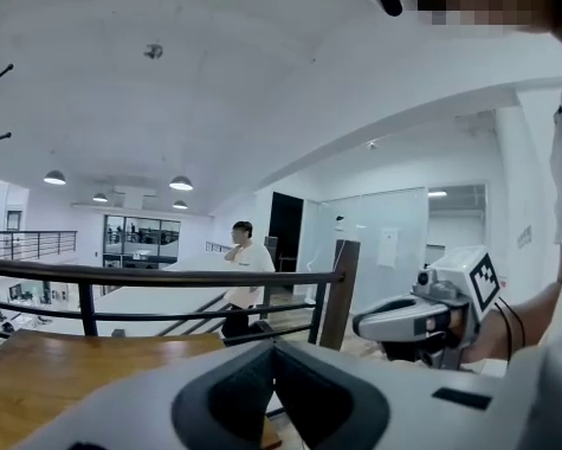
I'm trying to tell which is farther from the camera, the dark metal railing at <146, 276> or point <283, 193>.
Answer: Point <283, 193> is farther.
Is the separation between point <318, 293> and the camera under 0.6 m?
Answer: no
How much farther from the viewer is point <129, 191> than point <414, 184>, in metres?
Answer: Depth difference is 2.31 m.
